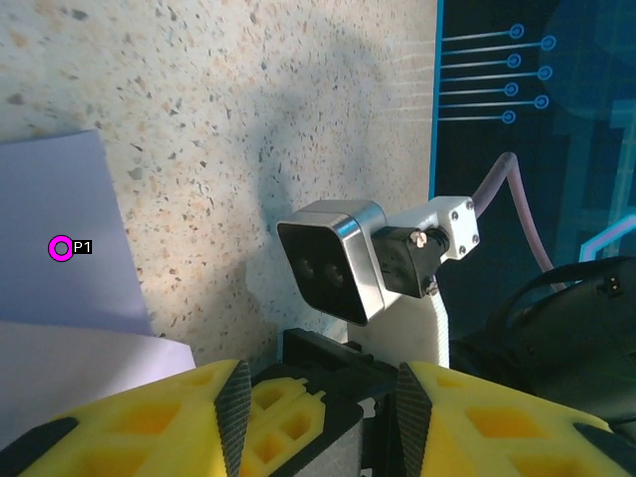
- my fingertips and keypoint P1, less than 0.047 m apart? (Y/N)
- N
